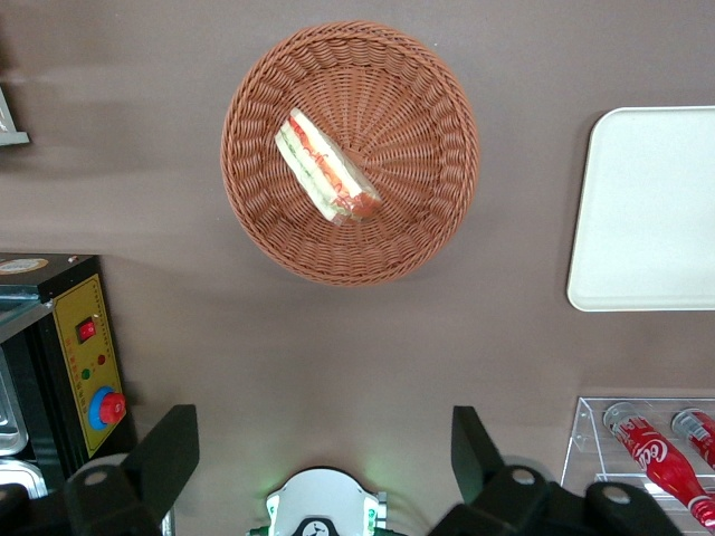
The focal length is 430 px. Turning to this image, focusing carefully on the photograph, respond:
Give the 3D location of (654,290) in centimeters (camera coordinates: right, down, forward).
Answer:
(40.7, 2.4, 59.7)

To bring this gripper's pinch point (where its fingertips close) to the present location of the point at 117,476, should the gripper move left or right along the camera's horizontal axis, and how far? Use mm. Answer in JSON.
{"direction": "left", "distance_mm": 47}

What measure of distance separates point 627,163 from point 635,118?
0.053 meters

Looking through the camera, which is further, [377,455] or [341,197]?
[377,455]

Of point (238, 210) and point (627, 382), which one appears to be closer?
point (238, 210)

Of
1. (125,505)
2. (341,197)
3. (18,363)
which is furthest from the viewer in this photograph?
(18,363)

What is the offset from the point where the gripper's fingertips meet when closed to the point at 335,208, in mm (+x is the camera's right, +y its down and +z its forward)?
(-13, -118, 271)

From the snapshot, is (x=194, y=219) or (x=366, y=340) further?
(x=366, y=340)

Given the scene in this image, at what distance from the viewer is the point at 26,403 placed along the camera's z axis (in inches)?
20.19

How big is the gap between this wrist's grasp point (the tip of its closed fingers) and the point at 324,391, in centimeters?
51.7

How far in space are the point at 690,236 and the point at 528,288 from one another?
21.7 centimetres

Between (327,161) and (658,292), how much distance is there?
0.492 metres

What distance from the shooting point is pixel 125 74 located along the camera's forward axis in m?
0.514

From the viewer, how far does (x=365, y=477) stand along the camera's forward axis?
2.360ft

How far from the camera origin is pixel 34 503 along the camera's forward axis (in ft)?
0.338

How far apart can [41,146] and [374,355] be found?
0.518 metres

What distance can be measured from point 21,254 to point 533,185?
690 millimetres

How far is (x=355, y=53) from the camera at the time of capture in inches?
18.65

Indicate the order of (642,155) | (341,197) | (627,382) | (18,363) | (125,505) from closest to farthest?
(125,505) → (341,197) → (18,363) → (642,155) → (627,382)

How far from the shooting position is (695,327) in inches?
24.25

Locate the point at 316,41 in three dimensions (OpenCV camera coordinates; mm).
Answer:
(-46, -243, 452)

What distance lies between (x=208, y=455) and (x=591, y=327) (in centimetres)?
62.8

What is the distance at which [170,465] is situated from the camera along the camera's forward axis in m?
0.126

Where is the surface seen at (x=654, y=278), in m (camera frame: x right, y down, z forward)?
(0.403, 0.007, 0.591)

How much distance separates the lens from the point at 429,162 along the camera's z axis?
53.0cm

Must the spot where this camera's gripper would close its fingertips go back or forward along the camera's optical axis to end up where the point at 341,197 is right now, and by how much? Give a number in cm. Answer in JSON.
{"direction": "forward", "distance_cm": 27.1}

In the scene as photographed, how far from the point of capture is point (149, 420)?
0.687 m
